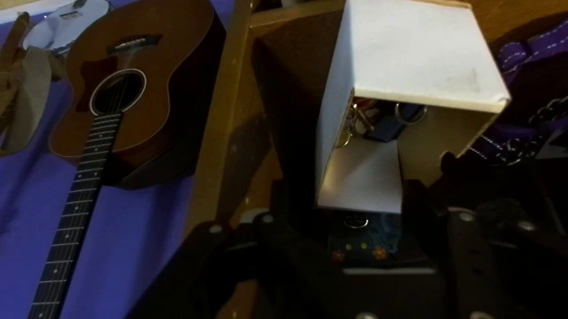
Determine whether the spot at (x=165, y=75) is positioned farther from the camera than the spot at (x=250, y=75). Reply YES or NO. -> YES
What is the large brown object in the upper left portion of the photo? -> It is an acoustic guitar with a dark fretboard.
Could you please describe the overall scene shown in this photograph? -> The photograph shows a dimly lit view from above, with a brown acoustic guitar resting on a blue surface at the left. To the right of a wooden edge, an open white box holding small objects, including metal rings, appears above a dark gripper. Purple material with white stitching or markings is visible near the right edge.
What is the depth value of the spot at (x=72, y=212), in centimeters? Roughly is fine. Write numbers in words. -> fifty-four centimetres
Can you tell if the guitar at (x=128, y=84) is more than 30 centimetres away from the camera? Reply YES or NO. -> YES
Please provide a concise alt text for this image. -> A gripper is positioned at an open white box containing small items, with a stringed instrument lying on a blue surface to the left.
